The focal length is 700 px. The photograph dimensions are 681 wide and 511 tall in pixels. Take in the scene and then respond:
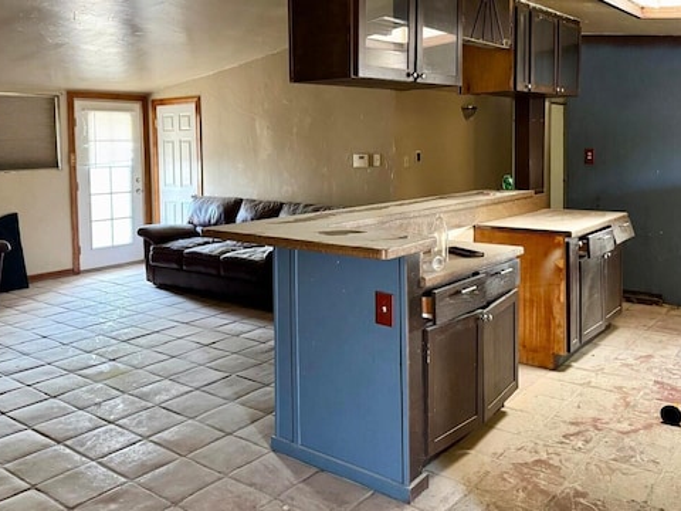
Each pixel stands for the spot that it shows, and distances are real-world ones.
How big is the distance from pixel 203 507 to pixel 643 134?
4797 millimetres

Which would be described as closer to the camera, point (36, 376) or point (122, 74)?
point (36, 376)

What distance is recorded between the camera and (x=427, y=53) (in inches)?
142

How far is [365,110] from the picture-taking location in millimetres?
6352

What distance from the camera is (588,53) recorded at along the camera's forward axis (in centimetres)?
601

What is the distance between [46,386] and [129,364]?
1.85 feet

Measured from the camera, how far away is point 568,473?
9.67 ft

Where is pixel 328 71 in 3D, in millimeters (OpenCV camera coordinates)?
(-56, -841, 3223)

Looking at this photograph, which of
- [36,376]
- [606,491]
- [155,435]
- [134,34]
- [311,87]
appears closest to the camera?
[606,491]

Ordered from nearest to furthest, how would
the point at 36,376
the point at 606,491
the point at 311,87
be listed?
the point at 606,491, the point at 36,376, the point at 311,87

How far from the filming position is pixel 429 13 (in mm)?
3538

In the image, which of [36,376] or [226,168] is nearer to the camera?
[36,376]

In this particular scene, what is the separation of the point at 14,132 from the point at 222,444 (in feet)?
17.0

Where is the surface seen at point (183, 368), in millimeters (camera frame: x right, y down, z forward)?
(-975, 701, 4325)

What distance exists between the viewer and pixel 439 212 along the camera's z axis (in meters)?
4.15

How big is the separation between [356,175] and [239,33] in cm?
163

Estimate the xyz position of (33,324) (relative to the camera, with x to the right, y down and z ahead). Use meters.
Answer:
(-2.44, 0.55, 5.46)

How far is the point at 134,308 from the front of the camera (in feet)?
19.6

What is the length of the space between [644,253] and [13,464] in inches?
197

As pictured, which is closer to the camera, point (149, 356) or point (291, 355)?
point (291, 355)

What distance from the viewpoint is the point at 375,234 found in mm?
2886

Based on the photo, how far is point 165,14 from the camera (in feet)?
16.4

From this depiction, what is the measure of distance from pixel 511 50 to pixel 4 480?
374cm
